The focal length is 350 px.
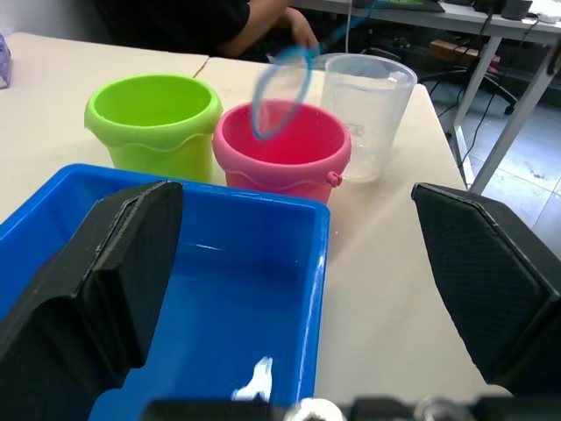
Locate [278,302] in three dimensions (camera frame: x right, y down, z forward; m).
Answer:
(0.000, 0.067, 0.248)

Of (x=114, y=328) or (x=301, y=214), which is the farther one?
(x=301, y=214)

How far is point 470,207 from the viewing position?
0.243ft

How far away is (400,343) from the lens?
24.2 centimetres

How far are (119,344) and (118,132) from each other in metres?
0.239

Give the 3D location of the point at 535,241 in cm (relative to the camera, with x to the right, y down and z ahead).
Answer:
(4.9, 0.6, 6.4)

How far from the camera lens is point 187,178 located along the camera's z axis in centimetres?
30.5

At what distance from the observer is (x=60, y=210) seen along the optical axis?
9.40 inches

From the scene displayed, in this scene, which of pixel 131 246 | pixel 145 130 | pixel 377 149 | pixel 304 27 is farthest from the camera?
pixel 304 27

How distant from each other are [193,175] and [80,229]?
249 mm

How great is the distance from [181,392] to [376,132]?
0.917 feet

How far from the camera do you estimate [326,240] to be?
0.214 meters

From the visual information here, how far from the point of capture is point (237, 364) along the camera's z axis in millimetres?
213

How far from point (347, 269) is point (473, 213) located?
224 mm

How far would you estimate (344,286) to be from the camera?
10.87 inches

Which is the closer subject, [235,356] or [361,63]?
[235,356]

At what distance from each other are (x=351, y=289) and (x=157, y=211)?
0.225 metres

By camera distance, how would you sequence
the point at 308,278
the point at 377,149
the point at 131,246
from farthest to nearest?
the point at 377,149, the point at 308,278, the point at 131,246

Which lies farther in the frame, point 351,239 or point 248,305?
point 351,239

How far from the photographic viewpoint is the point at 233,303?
0.801ft

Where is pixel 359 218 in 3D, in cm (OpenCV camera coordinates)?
(8.1, 1.0, 34.1)

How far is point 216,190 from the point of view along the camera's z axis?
23.2cm

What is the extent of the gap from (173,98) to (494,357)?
34.2 cm
